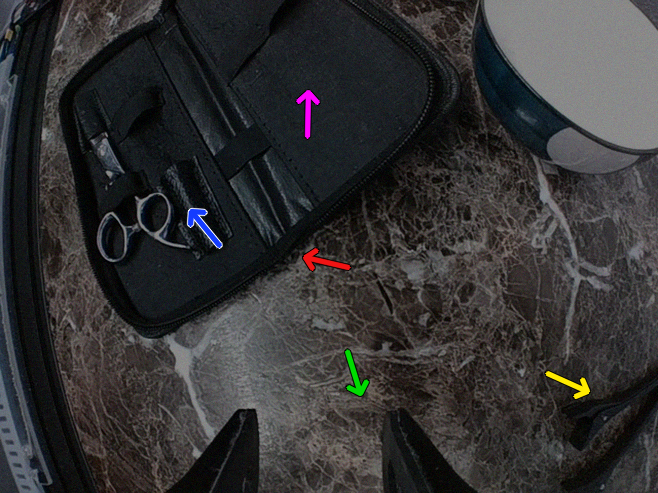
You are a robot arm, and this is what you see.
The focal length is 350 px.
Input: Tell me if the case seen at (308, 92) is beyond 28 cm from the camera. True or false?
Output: false
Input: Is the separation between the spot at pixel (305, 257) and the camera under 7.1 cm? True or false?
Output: false
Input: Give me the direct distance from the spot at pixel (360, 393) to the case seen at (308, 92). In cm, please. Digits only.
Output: 14.8
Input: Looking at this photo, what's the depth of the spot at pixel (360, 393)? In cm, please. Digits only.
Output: 16.1
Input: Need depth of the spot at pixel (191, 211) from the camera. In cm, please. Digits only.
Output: 17.7
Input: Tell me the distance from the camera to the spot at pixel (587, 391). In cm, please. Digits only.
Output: 14.0
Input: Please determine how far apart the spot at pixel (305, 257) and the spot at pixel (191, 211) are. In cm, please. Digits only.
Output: 6.5
